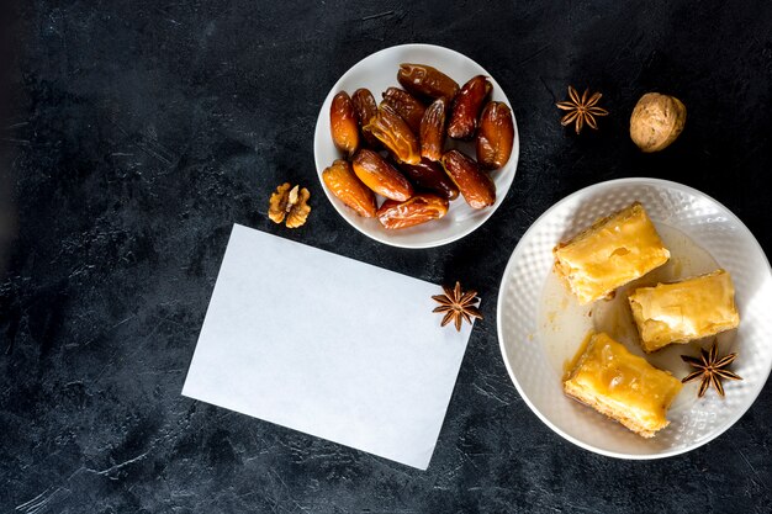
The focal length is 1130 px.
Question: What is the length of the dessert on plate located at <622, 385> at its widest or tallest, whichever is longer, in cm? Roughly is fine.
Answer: about 7 cm

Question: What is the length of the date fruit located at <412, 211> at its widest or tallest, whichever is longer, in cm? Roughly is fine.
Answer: about 4 cm

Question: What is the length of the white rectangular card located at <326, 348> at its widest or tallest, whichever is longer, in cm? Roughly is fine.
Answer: about 16 cm

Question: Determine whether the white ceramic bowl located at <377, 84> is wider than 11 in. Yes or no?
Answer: no

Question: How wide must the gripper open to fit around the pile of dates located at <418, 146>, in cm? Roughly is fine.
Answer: about 12 cm

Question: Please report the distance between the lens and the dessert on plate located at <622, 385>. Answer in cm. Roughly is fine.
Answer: about 67 cm

